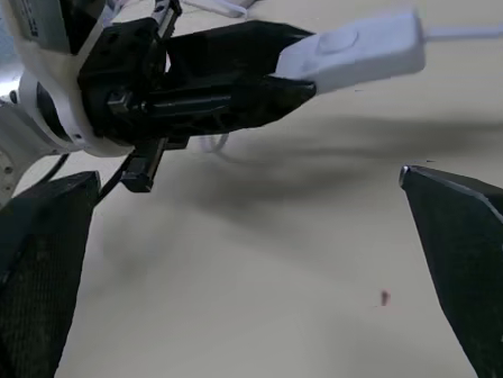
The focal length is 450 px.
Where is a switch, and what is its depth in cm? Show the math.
Pixel: (356, 52)
Opposite edges: (275, 71), (424, 37)
Apparent size = sqrt((424 - 275)^2 + (71 - 37)^2) = 153 px
Physical size ≈ 5.6 cm
Depth = focal length * physical size / apparent size = 450 * 5.6 / 153 = 16.5 cm
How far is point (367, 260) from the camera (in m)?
0.192
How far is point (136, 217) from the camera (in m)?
0.311
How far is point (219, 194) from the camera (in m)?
0.276
